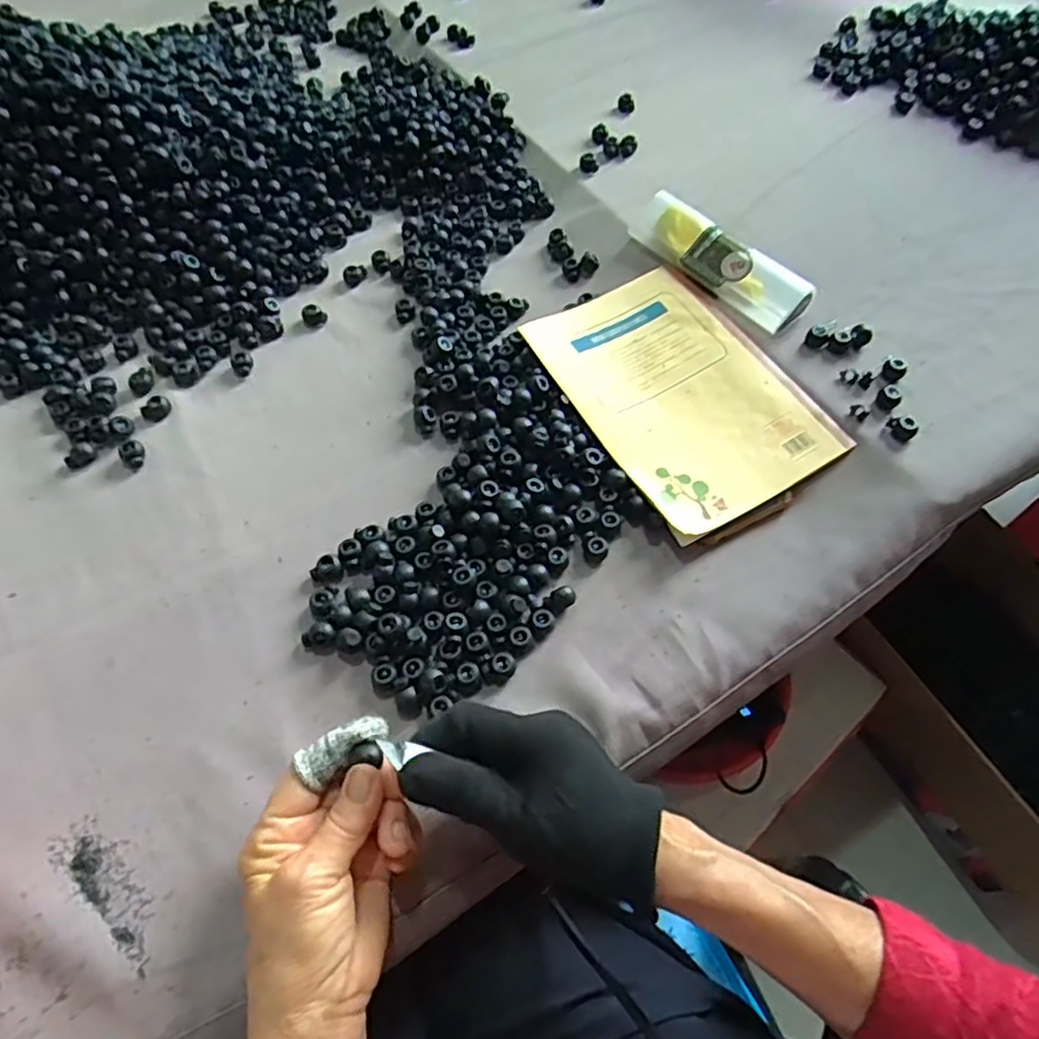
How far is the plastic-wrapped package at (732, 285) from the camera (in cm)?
52.2
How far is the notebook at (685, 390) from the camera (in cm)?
48.1
